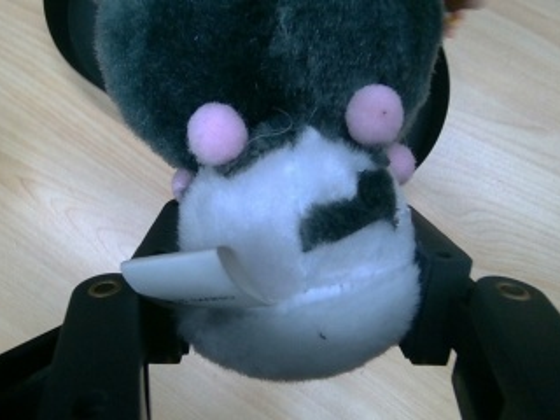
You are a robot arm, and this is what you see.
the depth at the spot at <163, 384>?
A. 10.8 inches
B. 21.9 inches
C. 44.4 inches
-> A.
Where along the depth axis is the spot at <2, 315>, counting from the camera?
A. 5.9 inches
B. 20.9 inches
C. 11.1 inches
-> C.
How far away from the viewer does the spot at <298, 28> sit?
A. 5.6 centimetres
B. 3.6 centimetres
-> A.
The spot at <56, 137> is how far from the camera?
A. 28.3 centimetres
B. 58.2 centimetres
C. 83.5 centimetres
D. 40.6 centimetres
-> A.
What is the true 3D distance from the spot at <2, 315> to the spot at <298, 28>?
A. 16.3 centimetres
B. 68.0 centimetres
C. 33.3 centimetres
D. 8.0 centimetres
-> C.
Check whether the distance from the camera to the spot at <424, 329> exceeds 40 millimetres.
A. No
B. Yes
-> B.
